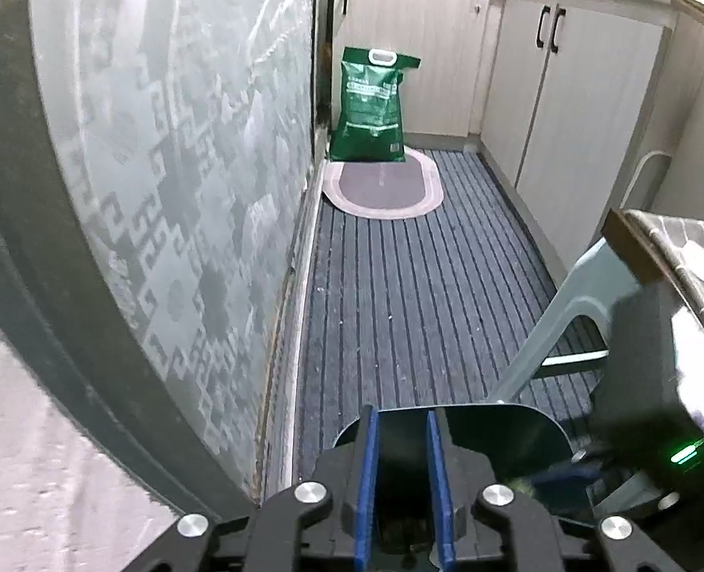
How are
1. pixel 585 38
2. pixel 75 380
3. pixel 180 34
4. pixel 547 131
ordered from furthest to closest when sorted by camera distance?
pixel 547 131 > pixel 585 38 > pixel 180 34 > pixel 75 380

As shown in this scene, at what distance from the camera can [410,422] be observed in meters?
0.346

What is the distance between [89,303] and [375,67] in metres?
1.351

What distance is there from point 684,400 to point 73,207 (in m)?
0.225

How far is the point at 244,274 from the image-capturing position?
43.0 centimetres

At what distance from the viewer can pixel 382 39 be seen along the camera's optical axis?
119.5 centimetres

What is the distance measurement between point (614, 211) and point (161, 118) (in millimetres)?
357

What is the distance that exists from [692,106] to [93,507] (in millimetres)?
834

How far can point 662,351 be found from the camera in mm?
92

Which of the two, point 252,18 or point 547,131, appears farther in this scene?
point 547,131

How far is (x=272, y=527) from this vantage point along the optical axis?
65 mm

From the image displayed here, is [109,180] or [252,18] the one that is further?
[252,18]

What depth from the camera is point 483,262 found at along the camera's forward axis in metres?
0.957

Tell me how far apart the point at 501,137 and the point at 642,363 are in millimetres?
1311

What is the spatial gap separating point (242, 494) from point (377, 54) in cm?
135.7

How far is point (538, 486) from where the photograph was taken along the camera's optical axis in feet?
0.647

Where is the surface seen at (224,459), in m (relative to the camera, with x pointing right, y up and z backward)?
(-0.121, -0.155, -0.323)

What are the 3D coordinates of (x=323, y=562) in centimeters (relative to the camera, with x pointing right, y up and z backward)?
(-0.7, -5.2, -6.2)

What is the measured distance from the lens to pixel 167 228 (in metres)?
0.235

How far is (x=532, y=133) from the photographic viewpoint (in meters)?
0.972

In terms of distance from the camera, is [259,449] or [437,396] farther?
[437,396]

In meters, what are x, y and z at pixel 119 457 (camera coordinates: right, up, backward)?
(-0.092, -0.062, -0.121)

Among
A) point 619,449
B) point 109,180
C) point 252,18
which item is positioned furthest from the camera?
point 252,18
